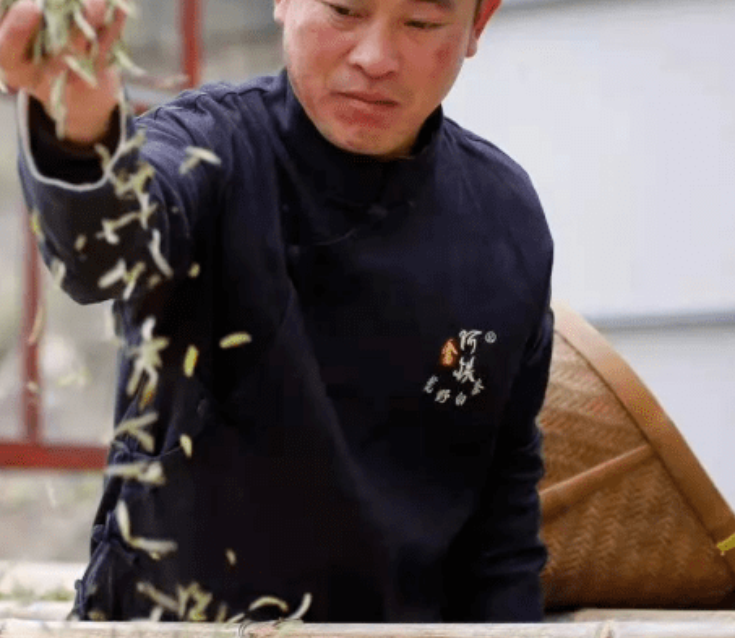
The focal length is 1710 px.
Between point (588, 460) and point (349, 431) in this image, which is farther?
point (588, 460)

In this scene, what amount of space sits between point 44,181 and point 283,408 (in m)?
0.49

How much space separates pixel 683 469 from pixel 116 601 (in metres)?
0.78

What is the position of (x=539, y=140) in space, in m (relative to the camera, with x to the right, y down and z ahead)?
(0.69, -0.72, 6.86)

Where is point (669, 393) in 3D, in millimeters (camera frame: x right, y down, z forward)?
(1146, 284, 6482)

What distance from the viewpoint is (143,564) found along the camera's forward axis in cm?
169

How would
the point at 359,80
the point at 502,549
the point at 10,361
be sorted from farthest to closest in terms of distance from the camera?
the point at 10,361, the point at 502,549, the point at 359,80

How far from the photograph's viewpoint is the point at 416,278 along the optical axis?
64.8 inches

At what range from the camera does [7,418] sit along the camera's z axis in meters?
5.19

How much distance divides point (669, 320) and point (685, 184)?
21.0 inches

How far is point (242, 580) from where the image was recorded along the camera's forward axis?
1.65 m

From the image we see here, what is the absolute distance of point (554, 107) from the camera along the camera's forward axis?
684 cm

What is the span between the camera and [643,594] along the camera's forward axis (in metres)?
2.19

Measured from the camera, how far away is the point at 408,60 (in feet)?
4.79

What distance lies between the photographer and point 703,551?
7.03ft

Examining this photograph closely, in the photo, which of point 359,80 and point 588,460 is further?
point 588,460

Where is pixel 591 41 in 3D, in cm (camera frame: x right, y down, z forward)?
(89, -110, 674)

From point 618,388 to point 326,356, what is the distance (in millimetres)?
636

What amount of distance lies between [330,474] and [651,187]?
5.18m

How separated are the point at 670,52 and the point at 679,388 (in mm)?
1295

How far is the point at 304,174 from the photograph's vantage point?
5.28 feet

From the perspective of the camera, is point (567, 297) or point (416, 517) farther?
point (567, 297)

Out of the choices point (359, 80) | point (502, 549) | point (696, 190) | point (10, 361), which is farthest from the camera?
point (696, 190)
